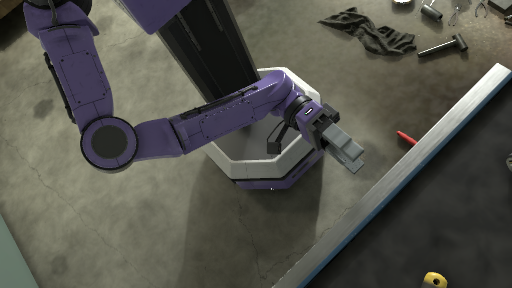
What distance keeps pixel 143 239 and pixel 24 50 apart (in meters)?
1.512

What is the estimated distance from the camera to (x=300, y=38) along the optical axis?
1988 millimetres

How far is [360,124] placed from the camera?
1.733 meters

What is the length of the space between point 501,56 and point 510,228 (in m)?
1.392

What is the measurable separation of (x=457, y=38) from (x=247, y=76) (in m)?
0.964

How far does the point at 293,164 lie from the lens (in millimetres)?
1528

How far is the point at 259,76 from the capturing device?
1588 millimetres

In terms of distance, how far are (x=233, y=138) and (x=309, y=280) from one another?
99.9 centimetres

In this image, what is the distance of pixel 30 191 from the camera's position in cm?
201.8

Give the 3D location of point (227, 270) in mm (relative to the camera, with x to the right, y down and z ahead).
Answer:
(-115, 511, 1623)

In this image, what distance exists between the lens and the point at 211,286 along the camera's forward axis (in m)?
1.614

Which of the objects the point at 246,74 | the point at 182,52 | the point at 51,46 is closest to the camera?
the point at 51,46

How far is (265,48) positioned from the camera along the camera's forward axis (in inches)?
79.36

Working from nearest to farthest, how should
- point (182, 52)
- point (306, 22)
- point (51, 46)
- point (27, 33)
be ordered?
point (51, 46) < point (182, 52) < point (306, 22) < point (27, 33)

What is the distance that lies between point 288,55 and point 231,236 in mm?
906

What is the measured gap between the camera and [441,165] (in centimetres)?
64.2

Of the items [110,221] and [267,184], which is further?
[110,221]

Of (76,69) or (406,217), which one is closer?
(406,217)

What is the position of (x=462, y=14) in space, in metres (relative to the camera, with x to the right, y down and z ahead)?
(0.937, -0.587, 1.823)

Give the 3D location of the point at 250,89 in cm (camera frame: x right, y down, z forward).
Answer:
(-1.1, -10.4, 77.0)

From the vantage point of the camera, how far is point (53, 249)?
185.5 centimetres

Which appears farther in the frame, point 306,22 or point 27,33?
point 27,33

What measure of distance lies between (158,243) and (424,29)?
5.026 feet
